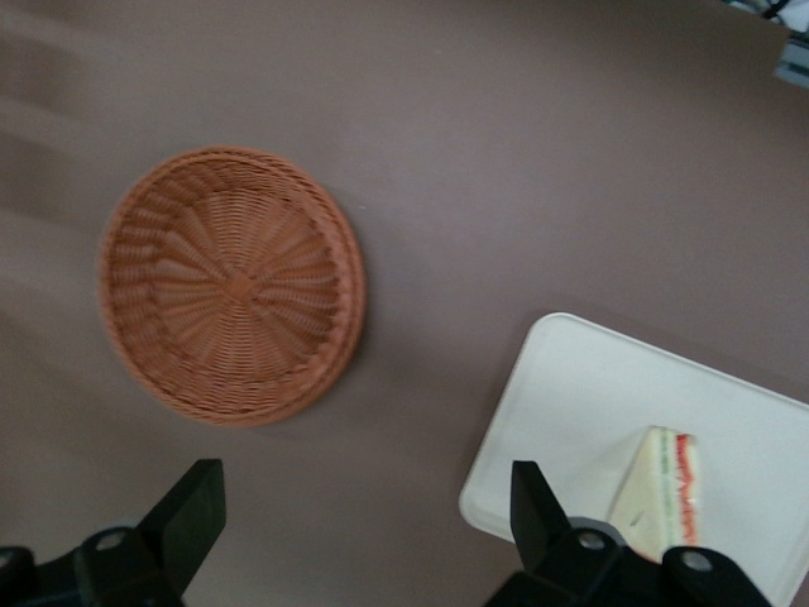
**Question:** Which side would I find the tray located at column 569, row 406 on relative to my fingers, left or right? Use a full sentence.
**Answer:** To bring the tool in line with the tray located at column 569, row 406, nudge it right.

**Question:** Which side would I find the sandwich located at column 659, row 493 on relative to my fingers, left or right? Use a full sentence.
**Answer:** To bring the tool in line with the sandwich located at column 659, row 493, nudge it right.

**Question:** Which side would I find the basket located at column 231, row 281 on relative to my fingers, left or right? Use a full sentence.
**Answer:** To bring the tool in line with the basket located at column 231, row 281, nudge it left.

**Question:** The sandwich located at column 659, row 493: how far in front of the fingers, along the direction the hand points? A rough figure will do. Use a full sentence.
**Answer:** Looking down the gripper's axis, the fingertips are behind the sandwich located at column 659, row 493 by 299 mm.

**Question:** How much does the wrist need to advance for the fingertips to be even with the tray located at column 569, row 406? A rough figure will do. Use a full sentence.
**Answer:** Measured along the approach axis, the fingertips are short of the tray located at column 569, row 406 by 364 mm.

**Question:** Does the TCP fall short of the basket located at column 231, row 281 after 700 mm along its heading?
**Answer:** no

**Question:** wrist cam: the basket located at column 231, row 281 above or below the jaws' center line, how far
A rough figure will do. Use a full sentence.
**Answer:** The gripper's vertical error to the basket located at column 231, row 281, expressed in its own frame, is 20 mm up.

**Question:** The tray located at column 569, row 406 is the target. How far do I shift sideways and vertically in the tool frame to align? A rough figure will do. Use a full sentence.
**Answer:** Aligning the claw with the tray located at column 569, row 406 in gripper coordinates takes 193 mm right and 117 mm down.

